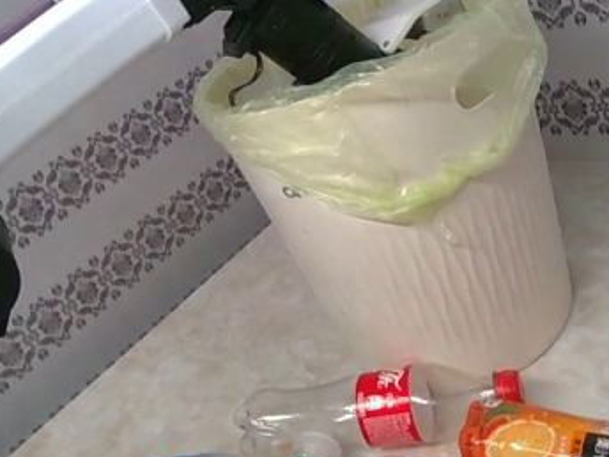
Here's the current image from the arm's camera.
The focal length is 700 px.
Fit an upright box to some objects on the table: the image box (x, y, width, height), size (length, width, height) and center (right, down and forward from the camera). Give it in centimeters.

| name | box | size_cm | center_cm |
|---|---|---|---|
| plastic bottle red label | [356, 367, 65, 81] | [4.4, 4.0, 6.3] | [7.2, 15.3, 55.9] |

